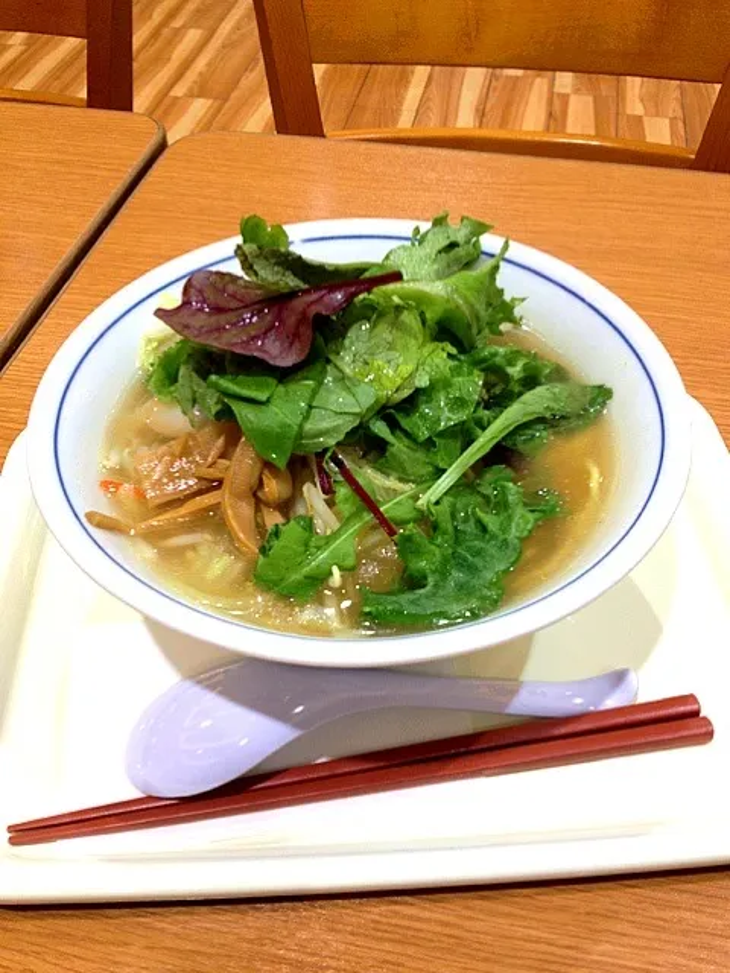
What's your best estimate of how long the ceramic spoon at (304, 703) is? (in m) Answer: 0.16 meters or so.
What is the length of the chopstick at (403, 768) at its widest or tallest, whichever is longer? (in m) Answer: My estimate is 0.22 meters.
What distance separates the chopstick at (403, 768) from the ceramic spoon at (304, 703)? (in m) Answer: They're about 0.04 meters apart.
